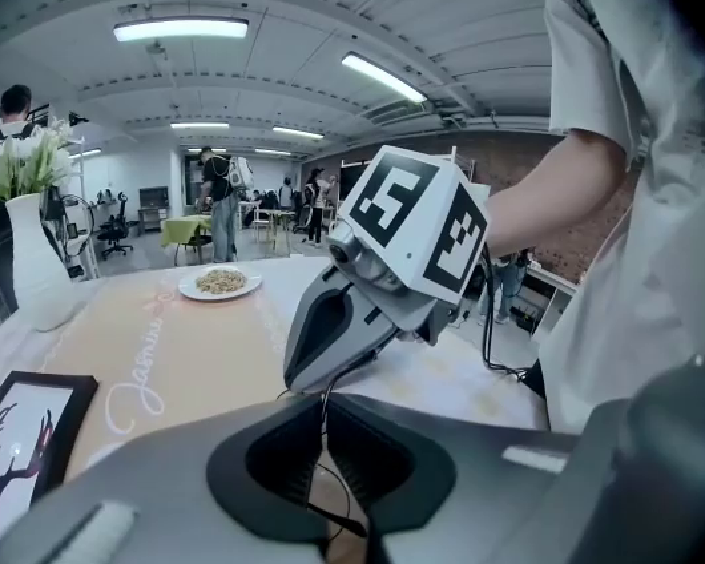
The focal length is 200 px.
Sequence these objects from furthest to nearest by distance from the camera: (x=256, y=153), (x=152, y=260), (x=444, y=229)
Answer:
1. (x=256, y=153)
2. (x=152, y=260)
3. (x=444, y=229)

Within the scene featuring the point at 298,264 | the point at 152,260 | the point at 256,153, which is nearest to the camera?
the point at 298,264

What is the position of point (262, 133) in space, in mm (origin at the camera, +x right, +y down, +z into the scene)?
(-2175, -3903, 4222)

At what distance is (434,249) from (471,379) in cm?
20.1

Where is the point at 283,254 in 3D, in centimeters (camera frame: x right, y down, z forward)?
(-114.0, -47.1, 321.8)

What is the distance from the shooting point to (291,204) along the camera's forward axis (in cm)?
435.1

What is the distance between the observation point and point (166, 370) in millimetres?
137

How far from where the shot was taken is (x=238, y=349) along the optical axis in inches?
7.57

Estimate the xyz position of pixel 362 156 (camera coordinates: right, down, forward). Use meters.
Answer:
(0.305, -3.018, 4.449)

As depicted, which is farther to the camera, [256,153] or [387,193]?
[256,153]

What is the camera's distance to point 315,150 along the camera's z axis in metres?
4.85

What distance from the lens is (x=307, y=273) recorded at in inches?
17.07

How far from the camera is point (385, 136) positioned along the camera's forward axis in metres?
4.22

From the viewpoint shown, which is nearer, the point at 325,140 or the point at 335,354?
the point at 335,354

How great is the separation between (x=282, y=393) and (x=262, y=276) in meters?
0.28

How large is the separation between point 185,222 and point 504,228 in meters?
2.93

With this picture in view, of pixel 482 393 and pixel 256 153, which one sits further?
pixel 256 153

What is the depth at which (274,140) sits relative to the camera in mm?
4515

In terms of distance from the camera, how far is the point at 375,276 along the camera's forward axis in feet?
0.43

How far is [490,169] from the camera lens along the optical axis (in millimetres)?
2731

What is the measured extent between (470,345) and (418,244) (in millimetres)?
255

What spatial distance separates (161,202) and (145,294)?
579.8cm

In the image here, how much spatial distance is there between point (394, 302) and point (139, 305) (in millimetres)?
367
